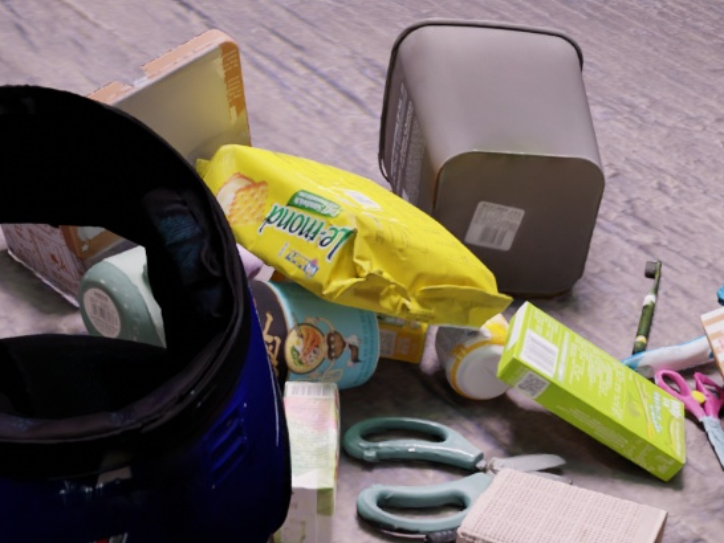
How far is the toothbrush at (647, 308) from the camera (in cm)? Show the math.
Edges: (654, 260), (640, 353)
Physical span across the line of sight ≈ 8.8 cm
Span in pixels = sqrt((654 - 640)^2 + (353 - 260)^2) = 94 px
Focal length ≈ 1220 px
Depth = focal length * physical span / span in pixels = 1220 * 8.8 / 94 = 114.2 cm
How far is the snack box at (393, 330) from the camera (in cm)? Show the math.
Edges: (269, 279), (429, 335)
Physical span across the line of sight ≈ 14.3 cm
Span in pixels = sqrt((429 - 269)^2 + (335 - 279)^2) = 170 px
Depth = focal length * physical span / span in pixels = 1220 * 14.3 / 170 = 102.6 cm
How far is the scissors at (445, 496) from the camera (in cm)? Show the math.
Edges: (347, 456), (561, 457)
Physical span across the line of sight ≈ 15.1 cm
Span in pixels = sqrt((561 - 347)^2 + (457 - 456)^2) = 214 px
Depth = focal length * physical span / span in pixels = 1220 * 15.1 / 214 = 86.1 cm
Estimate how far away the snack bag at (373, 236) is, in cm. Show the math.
Edges: (206, 160), (489, 319)
Physical span across the line of sight ≈ 25.2 cm
Span in pixels = sqrt((489 - 206)^2 + (319 - 160)^2) = 325 px
Depth = focal length * physical span / span in pixels = 1220 * 25.2 / 325 = 94.6 cm
